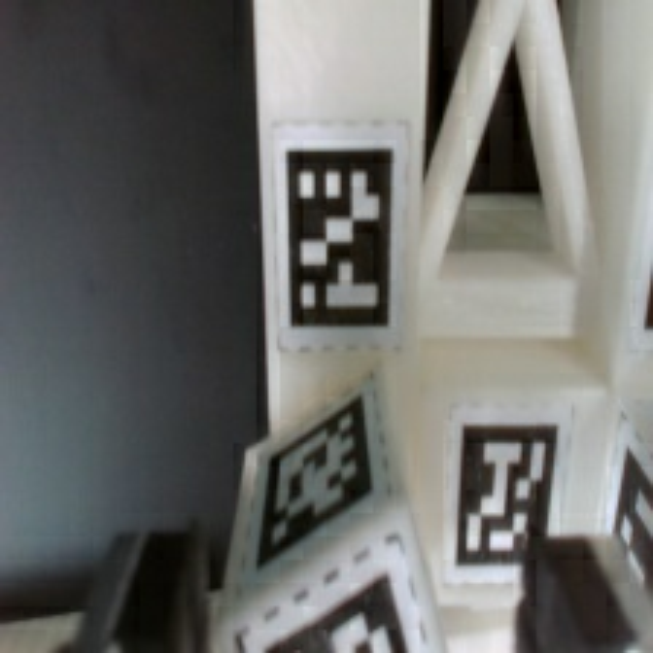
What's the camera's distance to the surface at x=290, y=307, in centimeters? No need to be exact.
9 cm
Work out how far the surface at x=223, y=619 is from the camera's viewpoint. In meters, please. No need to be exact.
0.07 m
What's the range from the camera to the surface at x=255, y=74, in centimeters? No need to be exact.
18 cm
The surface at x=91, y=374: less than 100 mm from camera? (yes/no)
No
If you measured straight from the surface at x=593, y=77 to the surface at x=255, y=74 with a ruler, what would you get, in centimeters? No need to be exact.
12 cm
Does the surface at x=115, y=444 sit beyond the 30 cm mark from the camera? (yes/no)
No
